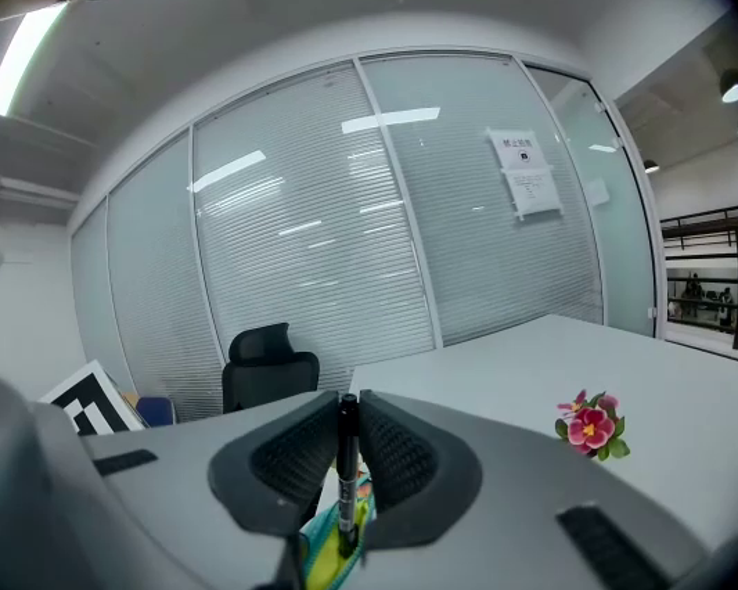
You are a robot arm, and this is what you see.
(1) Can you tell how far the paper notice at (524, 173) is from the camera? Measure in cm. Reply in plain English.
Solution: From the viewpoint of this photo, the paper notice at (524, 173) is 84.3cm away.
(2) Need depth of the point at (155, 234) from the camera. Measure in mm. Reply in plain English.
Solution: The point at (155, 234) appears at a camera distance of 898mm.
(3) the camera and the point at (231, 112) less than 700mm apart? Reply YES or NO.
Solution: NO
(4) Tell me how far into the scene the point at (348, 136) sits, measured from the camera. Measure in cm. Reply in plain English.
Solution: The distance from the camera to the point at (348, 136) is 85.6cm.
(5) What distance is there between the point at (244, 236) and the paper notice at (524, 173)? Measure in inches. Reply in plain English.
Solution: A string stretched from the point at (244, 236) to the paper notice at (524, 173) would measure 56.3in.
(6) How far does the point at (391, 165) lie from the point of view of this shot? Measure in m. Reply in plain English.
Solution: The point at (391, 165) sits 0.865m from the camera.
